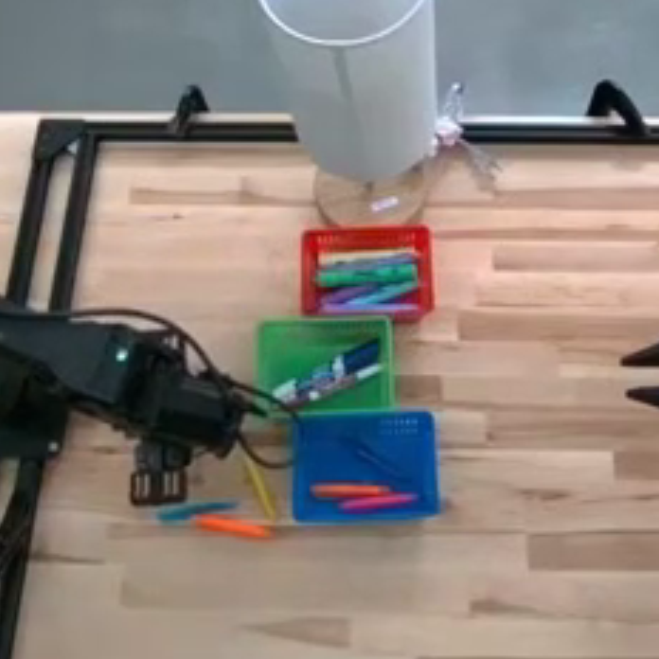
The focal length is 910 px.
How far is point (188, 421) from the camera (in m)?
0.804
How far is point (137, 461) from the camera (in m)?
0.935
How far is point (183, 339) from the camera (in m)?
0.948
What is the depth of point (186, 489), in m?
0.902
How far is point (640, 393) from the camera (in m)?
0.879
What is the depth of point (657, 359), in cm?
90.8
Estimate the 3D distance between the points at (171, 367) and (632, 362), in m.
0.446
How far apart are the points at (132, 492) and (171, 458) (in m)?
0.050
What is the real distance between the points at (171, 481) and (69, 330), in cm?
22.6
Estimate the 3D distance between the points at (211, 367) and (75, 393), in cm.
18.5
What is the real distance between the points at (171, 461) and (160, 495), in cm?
3.8
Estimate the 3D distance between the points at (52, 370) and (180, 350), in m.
0.220
